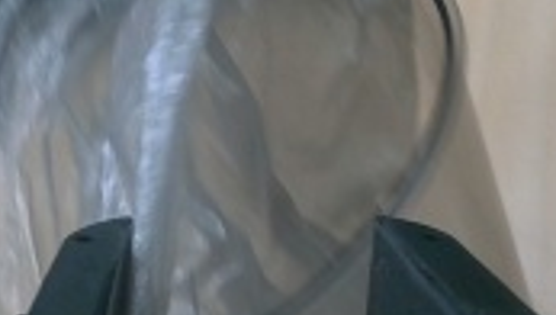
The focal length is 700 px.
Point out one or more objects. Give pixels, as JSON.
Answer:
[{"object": "bag", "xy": [162, 49]}, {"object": "container wall", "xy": [464, 165]}]

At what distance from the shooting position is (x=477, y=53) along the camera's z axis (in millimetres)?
406

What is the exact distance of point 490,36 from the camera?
1.347 feet

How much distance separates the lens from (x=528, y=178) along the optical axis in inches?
13.04

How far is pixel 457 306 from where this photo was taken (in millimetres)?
78

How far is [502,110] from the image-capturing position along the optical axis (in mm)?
368

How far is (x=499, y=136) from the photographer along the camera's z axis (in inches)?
14.07

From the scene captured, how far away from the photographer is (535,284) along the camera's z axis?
0.29m

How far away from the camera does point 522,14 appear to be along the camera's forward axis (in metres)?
0.41
